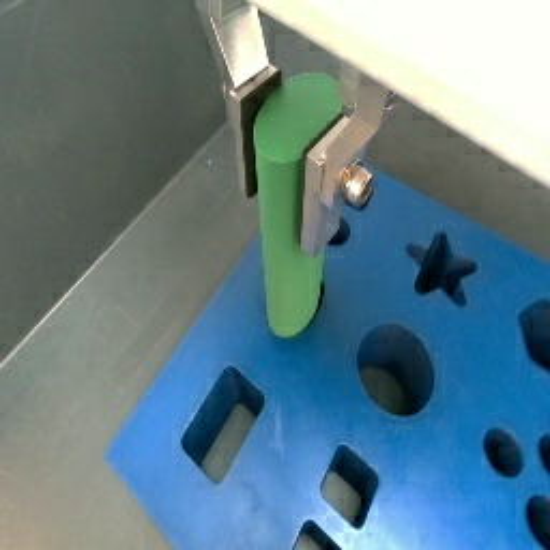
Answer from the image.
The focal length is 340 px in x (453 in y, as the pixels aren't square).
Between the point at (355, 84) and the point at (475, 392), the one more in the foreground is the point at (355, 84).
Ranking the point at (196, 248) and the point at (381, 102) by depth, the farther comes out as the point at (196, 248).
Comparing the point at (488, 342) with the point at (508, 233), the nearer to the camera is the point at (488, 342).
